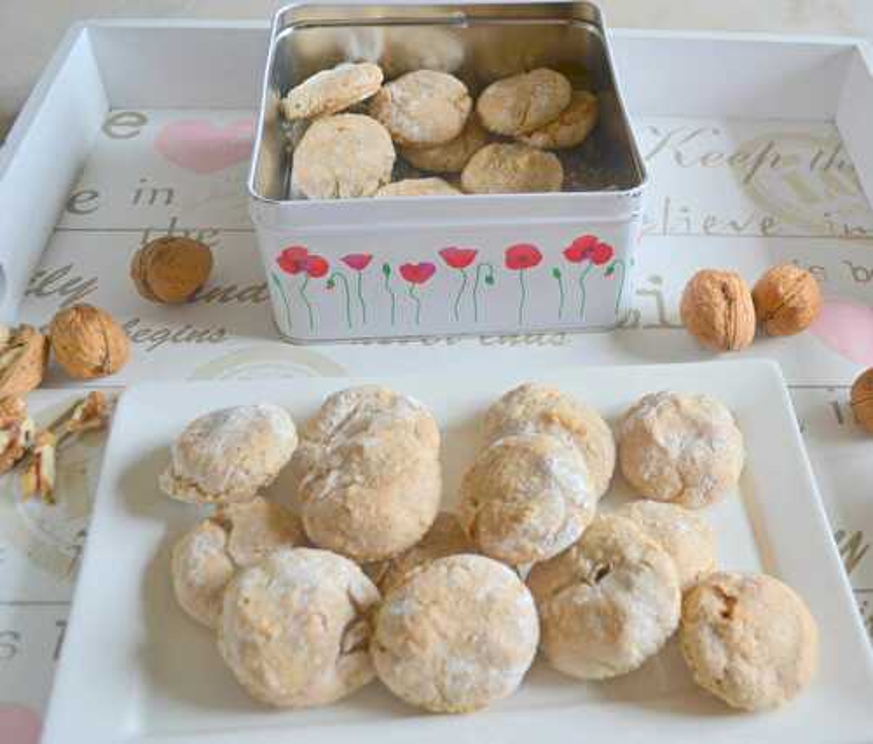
[INFO] the nut piece seen at 171,269 - width: 3.1 cm
